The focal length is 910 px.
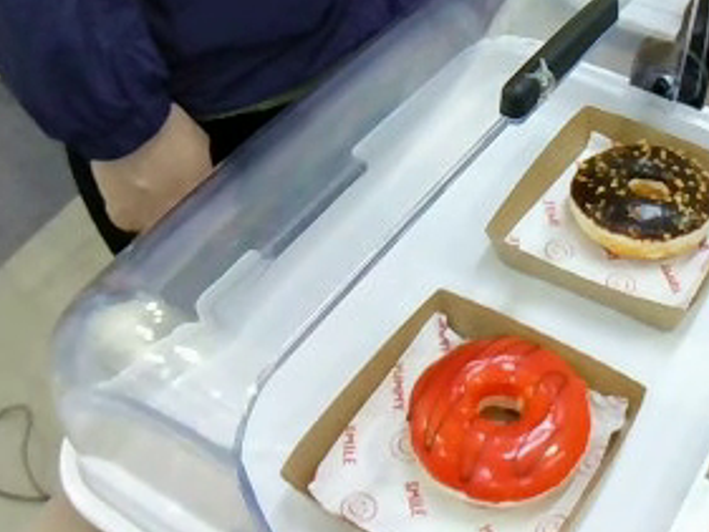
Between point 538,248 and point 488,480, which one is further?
point 538,248

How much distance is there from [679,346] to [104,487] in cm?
32.7

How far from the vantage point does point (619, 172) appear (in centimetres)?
56.0

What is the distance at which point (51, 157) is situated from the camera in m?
2.157

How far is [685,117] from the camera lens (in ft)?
1.977

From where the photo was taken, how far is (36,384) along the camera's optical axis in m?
1.633

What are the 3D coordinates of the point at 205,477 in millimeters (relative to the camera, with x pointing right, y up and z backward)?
(-56, -76, -327)

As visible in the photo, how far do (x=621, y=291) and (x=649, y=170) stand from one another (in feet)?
0.347

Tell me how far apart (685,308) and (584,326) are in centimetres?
6.0

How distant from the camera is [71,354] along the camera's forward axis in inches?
14.46

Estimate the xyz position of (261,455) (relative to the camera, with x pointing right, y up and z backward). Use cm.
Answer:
(-5.2, -9.9, -47.8)

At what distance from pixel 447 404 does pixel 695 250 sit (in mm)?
209

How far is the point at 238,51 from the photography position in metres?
0.644

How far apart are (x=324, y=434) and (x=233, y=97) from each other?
0.323 m

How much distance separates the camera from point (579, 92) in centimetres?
63.7

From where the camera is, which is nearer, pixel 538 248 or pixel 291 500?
pixel 291 500

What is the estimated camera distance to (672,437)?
45.5 cm

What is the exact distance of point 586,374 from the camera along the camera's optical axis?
46.4cm

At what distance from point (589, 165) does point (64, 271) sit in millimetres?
1463

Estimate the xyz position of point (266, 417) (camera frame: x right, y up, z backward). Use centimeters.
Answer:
(-5.0, -8.2, -49.4)
